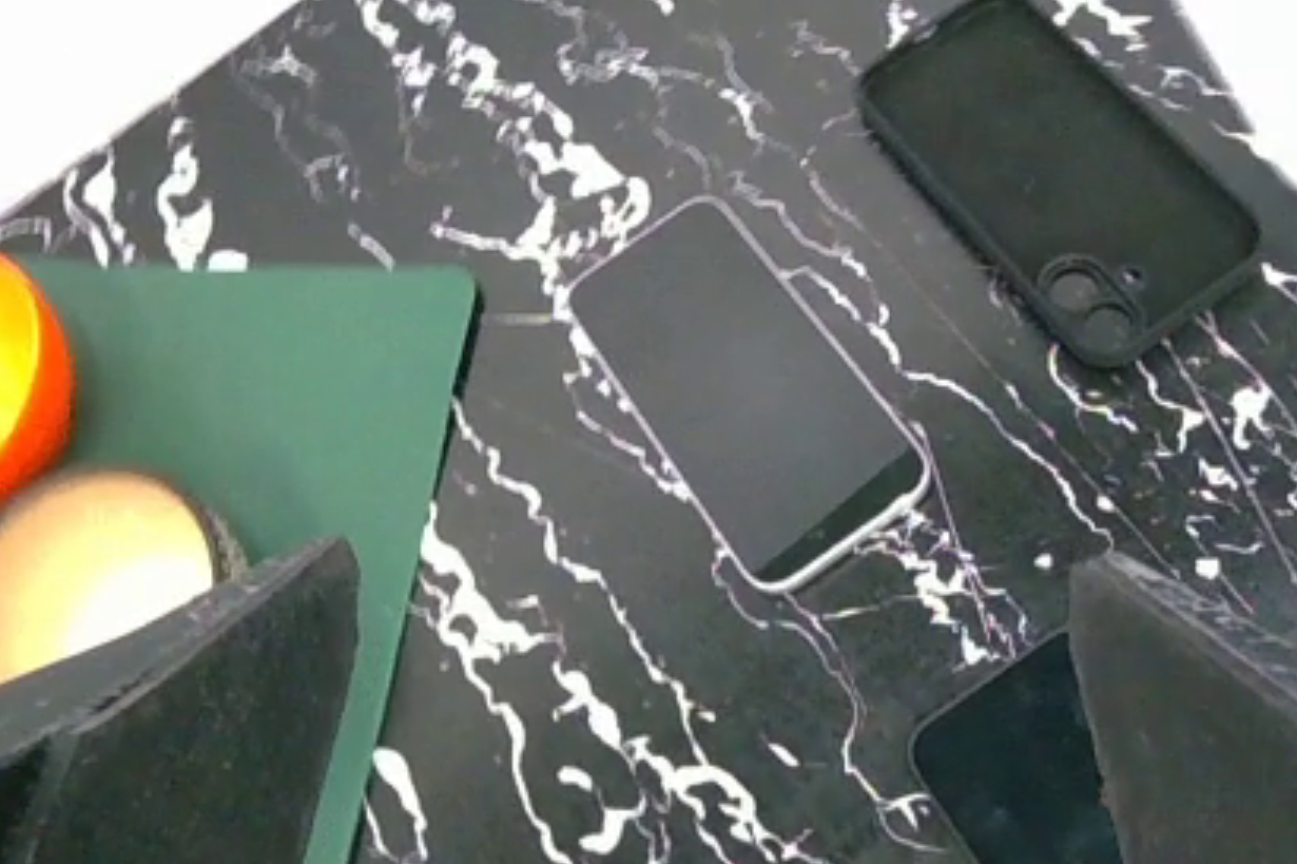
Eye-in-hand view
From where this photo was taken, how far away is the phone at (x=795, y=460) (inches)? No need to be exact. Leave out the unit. 16
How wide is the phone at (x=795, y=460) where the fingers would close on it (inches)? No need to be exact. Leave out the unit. 3
